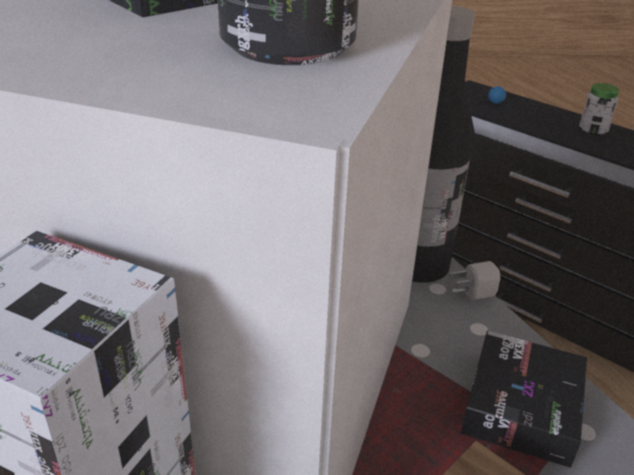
Of the box at (528, 398) and the point at (13, 362), the shallower in depth is the point at (13, 362).
The distance between the lens and the plug at (477, 280) is 56.7 centimeters.
Taking depth into account, the plug at (477, 280) and the box at (528, 398) are 13.3 centimeters apart.
Checking the point at (632, 301) against the point at (103, 240), the one with less depth is the point at (103, 240).
The point at (124, 230) appears at a camera distance of 28.2 centimeters.
